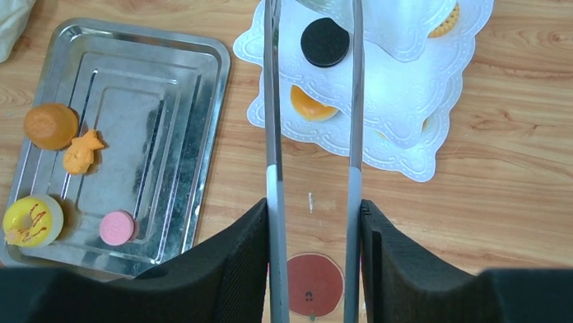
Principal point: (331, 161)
Describe the pink biscuit's position with the gripper's fingertips as the reference point: three values x, y, z in centimeters, camera axes x forward, y left, z up.
Answer: [31.0, 27.4, -5.9]
If the gripper had to move its fingertip point to the red disc, what x, y, z displacement in centimeters along the camera axes (x forward, y left, z up) would that be?
Answer: [29.9, 1.4, -13.1]
